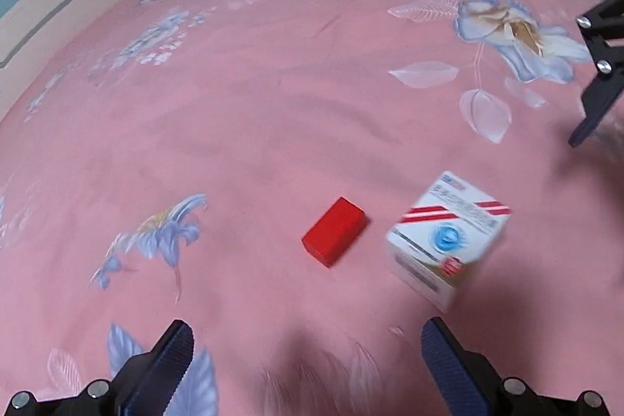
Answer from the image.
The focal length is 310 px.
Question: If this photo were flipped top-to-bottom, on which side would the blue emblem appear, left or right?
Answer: right

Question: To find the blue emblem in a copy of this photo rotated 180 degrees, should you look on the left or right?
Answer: left

